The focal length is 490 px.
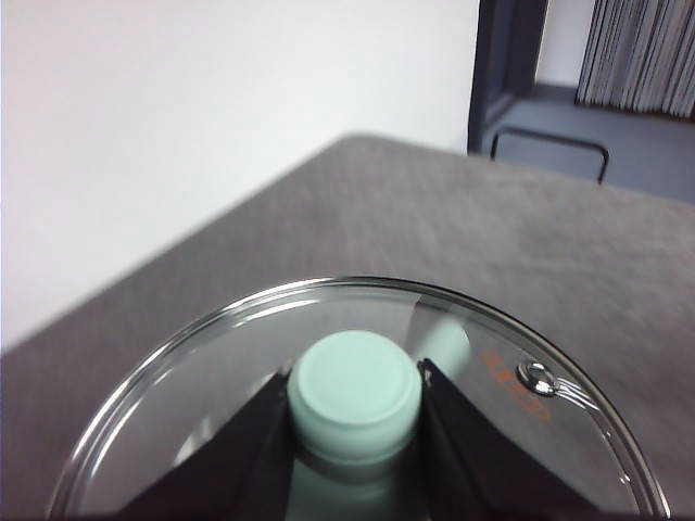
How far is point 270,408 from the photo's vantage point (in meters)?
0.096

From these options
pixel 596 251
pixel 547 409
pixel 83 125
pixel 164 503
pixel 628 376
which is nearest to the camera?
pixel 164 503

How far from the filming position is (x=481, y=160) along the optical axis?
31.59 inches

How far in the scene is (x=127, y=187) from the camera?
55.9cm

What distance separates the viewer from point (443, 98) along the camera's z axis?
123.1 cm

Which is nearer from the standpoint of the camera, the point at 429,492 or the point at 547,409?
the point at 429,492

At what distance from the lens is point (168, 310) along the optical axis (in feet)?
1.756

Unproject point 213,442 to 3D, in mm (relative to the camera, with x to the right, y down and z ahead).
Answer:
(-24, 31, 85)

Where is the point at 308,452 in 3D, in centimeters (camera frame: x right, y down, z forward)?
(-1.0, 4.1, 10.6)

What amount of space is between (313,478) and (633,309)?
0.517m

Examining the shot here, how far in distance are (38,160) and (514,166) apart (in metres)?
0.636

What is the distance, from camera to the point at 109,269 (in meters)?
0.574

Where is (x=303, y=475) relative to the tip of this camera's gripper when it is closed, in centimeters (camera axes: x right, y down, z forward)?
(-1.2, 1.7, -1.6)

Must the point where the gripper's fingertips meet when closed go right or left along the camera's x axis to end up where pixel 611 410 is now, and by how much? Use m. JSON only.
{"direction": "right", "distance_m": 0.075}

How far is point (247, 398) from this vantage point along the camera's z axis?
17.6 cm

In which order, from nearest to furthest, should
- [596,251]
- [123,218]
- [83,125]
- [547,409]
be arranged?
[547,409] → [83,125] → [123,218] → [596,251]

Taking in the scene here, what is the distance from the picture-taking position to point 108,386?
0.456m

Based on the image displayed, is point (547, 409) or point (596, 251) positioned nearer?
point (547, 409)

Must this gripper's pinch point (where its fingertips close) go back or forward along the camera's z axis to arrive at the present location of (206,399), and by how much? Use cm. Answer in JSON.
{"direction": "forward", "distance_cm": 4.8}

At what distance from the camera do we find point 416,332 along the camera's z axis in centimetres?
18.9

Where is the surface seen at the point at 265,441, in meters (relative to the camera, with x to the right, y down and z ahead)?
(-0.016, 0.032, 0.087)

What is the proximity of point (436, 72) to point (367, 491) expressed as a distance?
1.161m

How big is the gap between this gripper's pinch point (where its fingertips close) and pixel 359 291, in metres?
0.080

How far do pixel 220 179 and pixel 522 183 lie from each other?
43.8cm

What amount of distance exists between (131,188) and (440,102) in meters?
0.859

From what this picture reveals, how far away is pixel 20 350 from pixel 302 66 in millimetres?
524

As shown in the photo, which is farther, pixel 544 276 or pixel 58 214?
pixel 544 276
